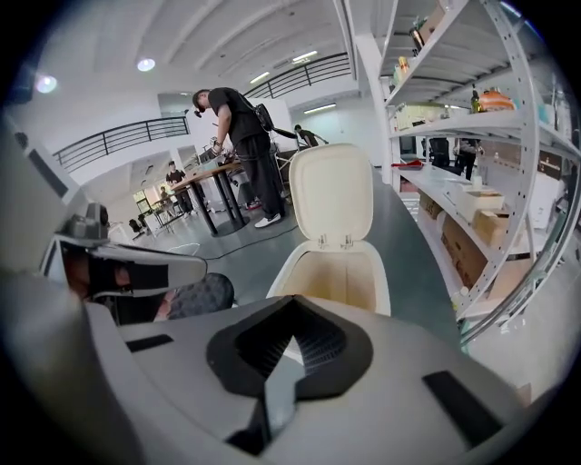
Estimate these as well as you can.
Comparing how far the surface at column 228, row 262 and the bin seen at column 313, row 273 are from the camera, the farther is the surface at column 228, row 262.
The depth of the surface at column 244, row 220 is 1.85 meters.
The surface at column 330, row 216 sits 0.33 meters from the camera.
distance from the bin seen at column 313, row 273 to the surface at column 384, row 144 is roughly 2.13 meters
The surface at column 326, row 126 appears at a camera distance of 4.09 meters.
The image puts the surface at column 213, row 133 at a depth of 3.30 meters.
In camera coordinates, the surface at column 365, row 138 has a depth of 3.78 meters.
